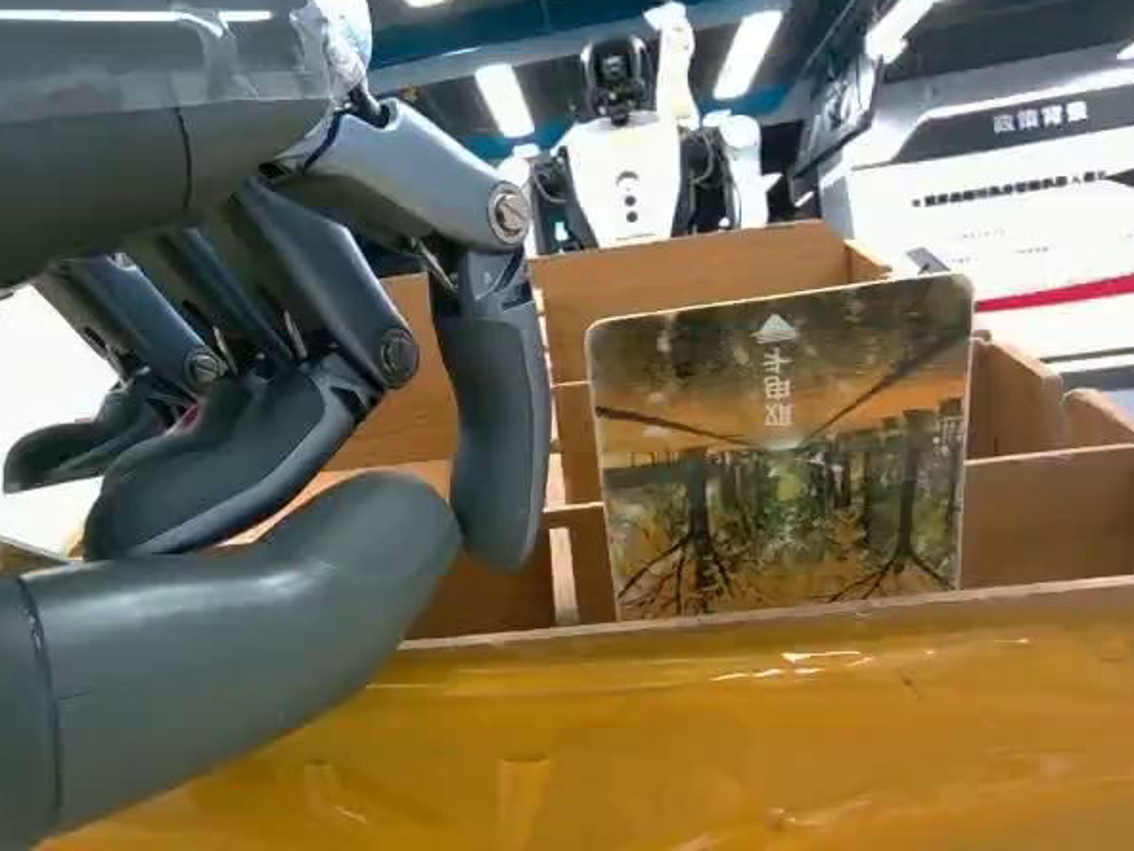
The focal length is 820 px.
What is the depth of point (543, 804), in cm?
9.5
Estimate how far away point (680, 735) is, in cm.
9.1
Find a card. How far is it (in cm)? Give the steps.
Pixel: (776, 451)
Endpoints: (599, 468), (965, 429)
Size in the image = √((965 - 599)² + (468 - 429)²) = 368 px
Physical size ≈ 4.2 cm
Distance = focal length × physical size / size in the image = 820 × 4.2 / 368 = 9.4 cm
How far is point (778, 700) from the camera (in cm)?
8.9
